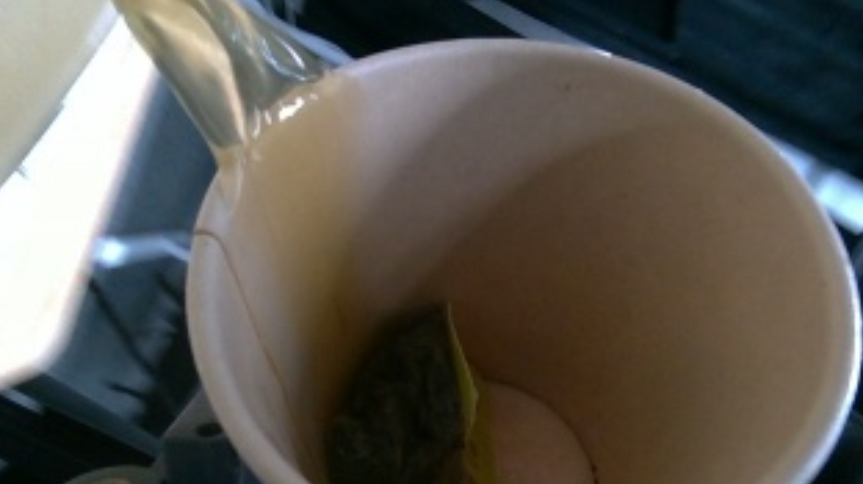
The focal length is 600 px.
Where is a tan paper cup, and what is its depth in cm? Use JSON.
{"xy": [507, 178], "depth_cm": 10.0}
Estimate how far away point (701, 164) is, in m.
0.08
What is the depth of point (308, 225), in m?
0.09
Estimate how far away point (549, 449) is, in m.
0.14
